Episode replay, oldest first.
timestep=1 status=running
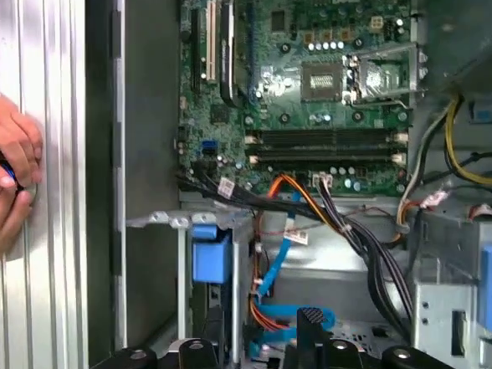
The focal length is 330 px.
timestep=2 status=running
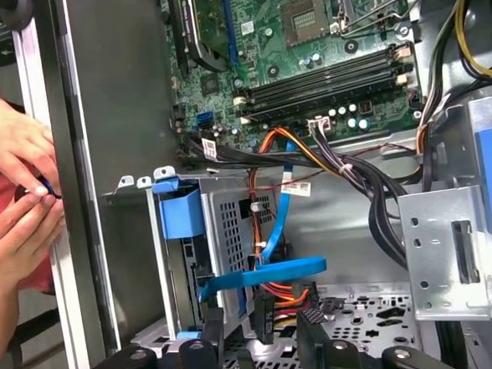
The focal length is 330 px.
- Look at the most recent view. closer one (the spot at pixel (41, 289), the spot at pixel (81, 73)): spot at pixel (81, 73)
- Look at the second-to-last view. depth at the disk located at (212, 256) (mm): 230
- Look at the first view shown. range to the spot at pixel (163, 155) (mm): 330
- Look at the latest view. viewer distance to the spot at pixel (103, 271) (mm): 233
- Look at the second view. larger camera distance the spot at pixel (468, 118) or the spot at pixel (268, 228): spot at pixel (268, 228)
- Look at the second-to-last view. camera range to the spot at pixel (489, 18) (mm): 204
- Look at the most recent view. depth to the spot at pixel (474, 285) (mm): 149
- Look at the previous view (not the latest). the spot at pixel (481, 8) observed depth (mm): 215
